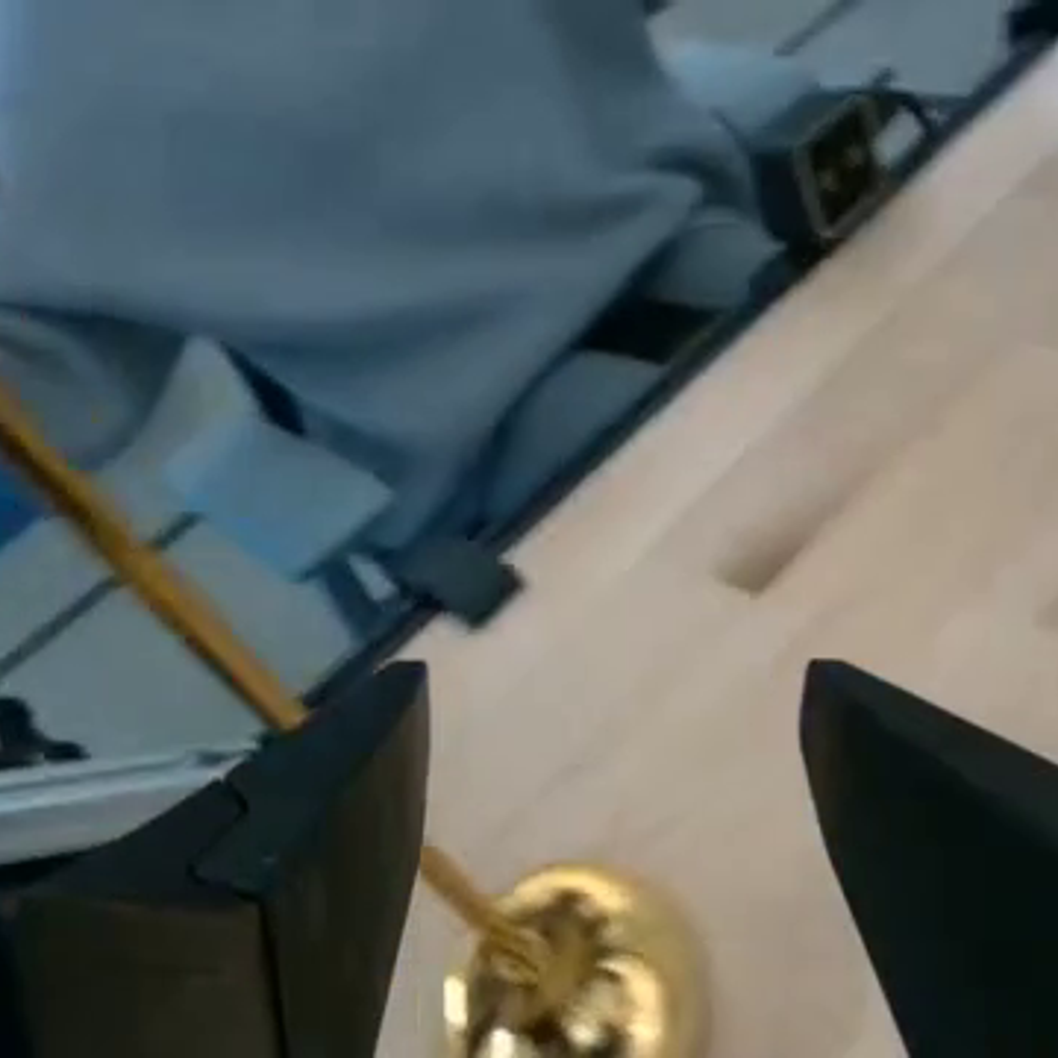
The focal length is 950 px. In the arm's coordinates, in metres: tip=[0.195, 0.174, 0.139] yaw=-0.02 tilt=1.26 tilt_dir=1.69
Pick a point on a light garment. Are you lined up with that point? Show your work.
Light garment: at (336, 177)
Going straight down, the gripper lands: below the picture
Error right in the picture ≈ -0.108 m
Error up in the picture ≈ 0.345 m
Picture right, in the arm's axes = (cos(yaw), sin(yaw)) = (cos(-0.02), sin(-0.02)) = (1.000, -0.020)
Picture up, in the arm's axes = (-sin(yaw), cos(yaw)) = (0.020, 1.000)
Move = error right * picture right + error up * picture up = -0.108 * (1.000, -0.020) + 0.345 * (0.020, 1.000) = (-0.101, 0.347) m
Target = tip + move = (0.195, 0.174) + (-0.101, 0.347) = (0.094, 0.521) m
Length of the move = sqrt((-0.101)^2 + 0.347^2) = 0.361 m
Lined up (within 0.02 m)? 0.361 >= 0.02, so no
